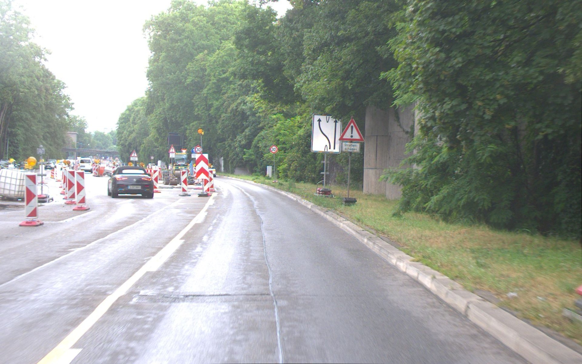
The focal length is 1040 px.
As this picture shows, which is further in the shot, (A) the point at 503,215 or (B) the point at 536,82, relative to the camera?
(A) the point at 503,215

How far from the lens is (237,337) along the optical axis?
360 inches

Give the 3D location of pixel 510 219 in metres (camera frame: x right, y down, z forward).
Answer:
(4.86, 0.89, 22.79)

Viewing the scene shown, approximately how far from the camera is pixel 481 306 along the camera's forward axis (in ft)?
32.9

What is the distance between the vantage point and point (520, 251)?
16592 millimetres

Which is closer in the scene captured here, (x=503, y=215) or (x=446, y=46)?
(x=446, y=46)

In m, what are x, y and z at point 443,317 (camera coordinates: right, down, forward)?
(1.54, 1.37, 10.36)

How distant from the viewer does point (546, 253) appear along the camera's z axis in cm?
1449

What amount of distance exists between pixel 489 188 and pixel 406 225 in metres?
2.10

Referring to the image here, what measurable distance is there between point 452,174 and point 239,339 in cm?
1650

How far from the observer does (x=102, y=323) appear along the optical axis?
32.2ft

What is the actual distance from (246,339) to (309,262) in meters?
6.97

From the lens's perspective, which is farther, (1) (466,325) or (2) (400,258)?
(2) (400,258)

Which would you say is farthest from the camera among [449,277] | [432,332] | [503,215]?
[503,215]

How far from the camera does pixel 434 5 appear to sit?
55.3 ft

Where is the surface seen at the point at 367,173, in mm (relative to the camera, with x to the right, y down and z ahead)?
(4051, -221, 53342)

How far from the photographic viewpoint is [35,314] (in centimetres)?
1030

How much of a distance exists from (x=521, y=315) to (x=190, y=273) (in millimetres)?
5820

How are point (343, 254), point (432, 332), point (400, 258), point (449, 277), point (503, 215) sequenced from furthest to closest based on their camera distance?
point (503, 215) > point (343, 254) > point (400, 258) > point (449, 277) > point (432, 332)

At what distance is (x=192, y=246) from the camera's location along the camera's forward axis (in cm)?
1869

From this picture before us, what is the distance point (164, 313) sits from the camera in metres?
10.5

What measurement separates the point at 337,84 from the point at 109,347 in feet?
113

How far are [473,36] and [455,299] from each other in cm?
858
